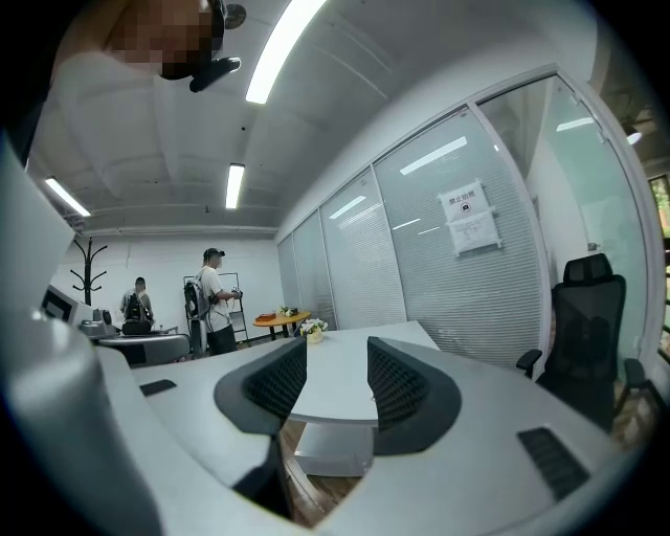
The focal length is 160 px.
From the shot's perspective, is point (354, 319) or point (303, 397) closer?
point (303, 397)

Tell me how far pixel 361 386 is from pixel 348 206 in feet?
6.383

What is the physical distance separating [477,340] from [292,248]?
3.602 meters

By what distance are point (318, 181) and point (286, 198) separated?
5.197 feet

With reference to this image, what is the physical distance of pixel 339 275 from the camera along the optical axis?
2294mm

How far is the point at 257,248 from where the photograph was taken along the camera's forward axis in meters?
4.401

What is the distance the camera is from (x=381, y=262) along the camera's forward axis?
1.681m

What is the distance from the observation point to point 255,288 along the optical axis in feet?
13.687

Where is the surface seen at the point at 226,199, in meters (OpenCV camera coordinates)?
(-2.111, -1.237, 2.566)

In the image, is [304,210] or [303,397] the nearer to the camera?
[303,397]

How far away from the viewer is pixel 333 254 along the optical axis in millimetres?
2385

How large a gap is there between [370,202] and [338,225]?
2.067ft

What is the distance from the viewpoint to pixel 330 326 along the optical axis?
261.7 centimetres

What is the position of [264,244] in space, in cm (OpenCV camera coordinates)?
(-219.5, -58.9, 454.5)

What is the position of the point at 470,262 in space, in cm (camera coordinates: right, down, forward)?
(101.8, -1.2, 100.0)

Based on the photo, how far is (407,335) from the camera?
1047mm

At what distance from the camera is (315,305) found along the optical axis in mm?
2959

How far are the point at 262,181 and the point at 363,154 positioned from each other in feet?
9.395

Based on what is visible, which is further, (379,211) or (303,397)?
(379,211)

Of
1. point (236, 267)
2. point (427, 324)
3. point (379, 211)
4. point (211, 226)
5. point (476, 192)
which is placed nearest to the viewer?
point (476, 192)

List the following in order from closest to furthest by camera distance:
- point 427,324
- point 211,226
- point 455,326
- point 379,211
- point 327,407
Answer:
point 327,407
point 455,326
point 427,324
point 379,211
point 211,226

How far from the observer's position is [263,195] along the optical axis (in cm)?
398.0

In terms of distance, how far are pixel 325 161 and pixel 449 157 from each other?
1.936m
